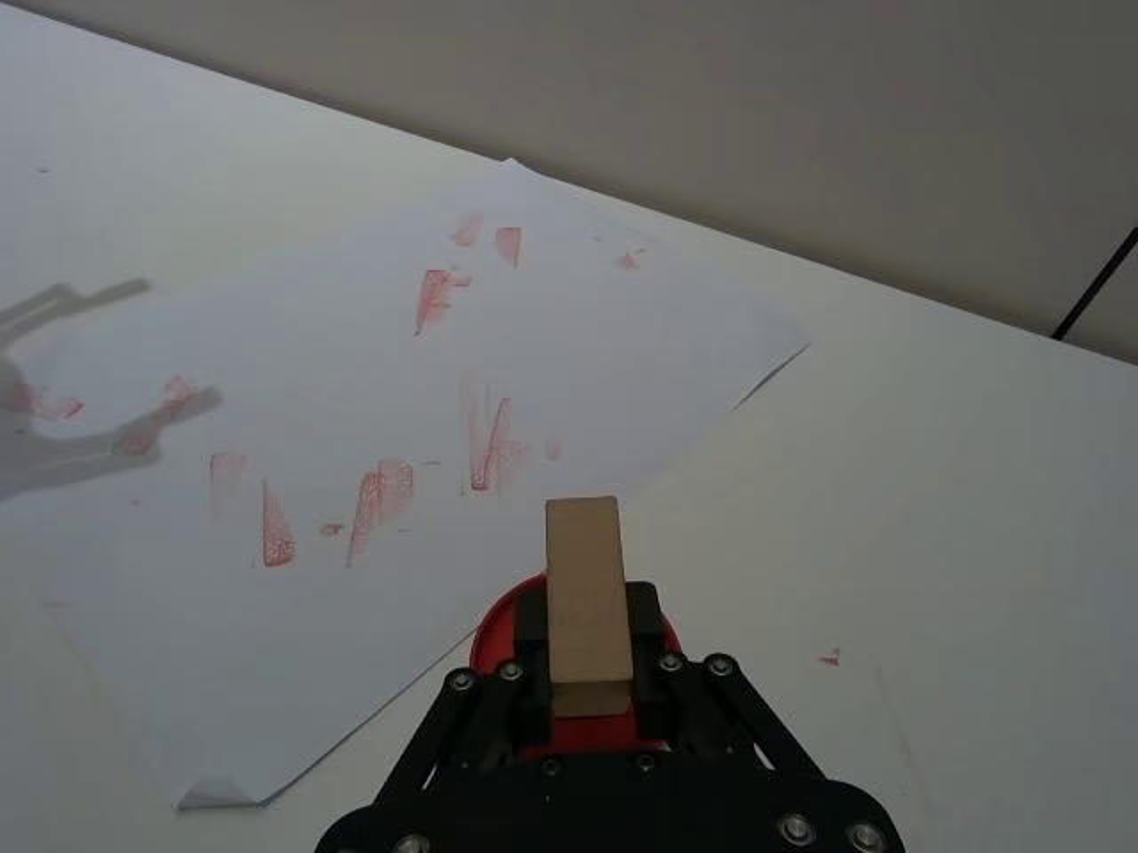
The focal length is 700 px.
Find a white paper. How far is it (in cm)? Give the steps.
Position in the image: (607, 347)
Edges: (69, 634), (585, 204)
Span in pixels = √((585 − 69)² + (634 − 204)²) = 672 px
Real span ≈ 30.7 cm
Depth = focal length × real span ÷ span in pixels = 700 × 30.7 ÷ 672 = 32.0 cm
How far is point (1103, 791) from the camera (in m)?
0.215
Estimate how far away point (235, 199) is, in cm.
36.4
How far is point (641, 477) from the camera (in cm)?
27.5
